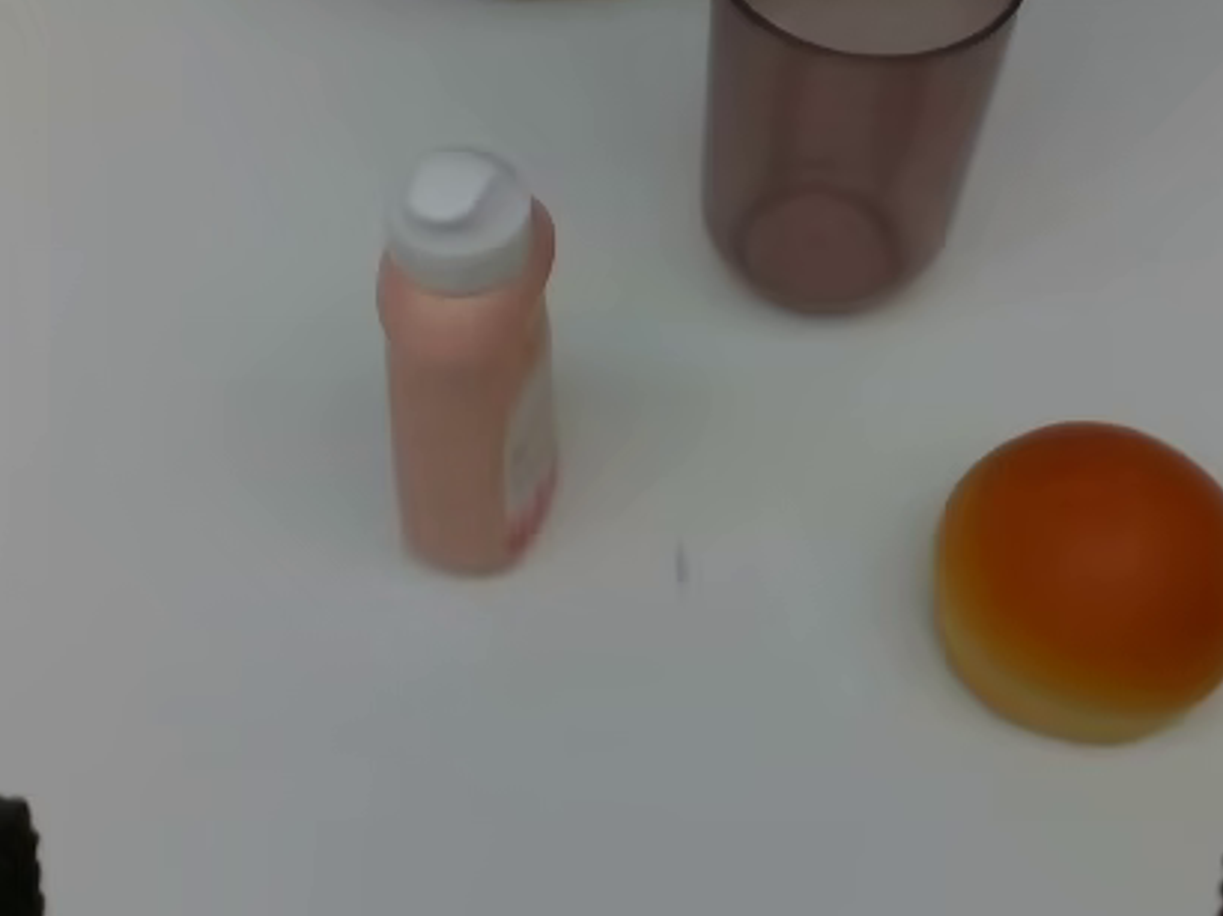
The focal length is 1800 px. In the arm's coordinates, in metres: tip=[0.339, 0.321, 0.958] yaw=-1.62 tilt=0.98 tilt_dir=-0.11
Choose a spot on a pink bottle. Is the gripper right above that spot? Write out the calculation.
Pink bottle: pixel (469, 377)
Spot straight below the gripper: below the picture
Error right in the picture ~ -0.009 m
Error up in the picture ~ 0.152 m
Picture right, in the arm's axes = (cos(yaw), sin(yaw)) = (cos(-1.62), sin(-1.62)) = (-0.049, -0.999)
Picture up, in the arm's axes = (-sin(yaw), cos(yaw)) = (0.999, -0.049)
Move = error right * picture right + error up * picture up = -0.009 * (-0.049, -0.999) + 0.152 * (0.999, -0.049) = (0.152, 0.002) m
Target = tip + move = (0.339, 0.321) + (0.152, 0.002) = (0.491, 0.323) m
Length of the move = sqrt(0.152**2 + 0.002**2) = 0.152 m
Lined up (within 0.02 m)? 0.152 >= 0.02, so no
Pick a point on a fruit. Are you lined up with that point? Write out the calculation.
Fruit: pixel (1093, 580)
Spot straight below the gripper: below the picture
Error right in the picture ~ 0.117 m
Error up in the picture ~ 0.126 m
Picture right, in the arm's axes = (cos(yaw), sin(yaw)) = (cos(-1.62), sin(-1.62)) = (-0.049, -0.999)
Picture up, in the arm's axes = (-sin(yaw), cos(yaw)) = (0.999, -0.049)
Move = error right * picture right + error up * picture up = 0.117 * (-0.049, -0.999) + 0.126 * (0.999, -0.049) = (0.120, -0.123) m
Target = tip + move = (0.339, 0.321) + (0.120, -0.123) = (0.459, 0.198) m
Length of the move = sqrt(0.120**2 + (-0.123)**2) = 0.172 m
Lined up (within 0.02 m)? 0.172 >= 0.02, so no
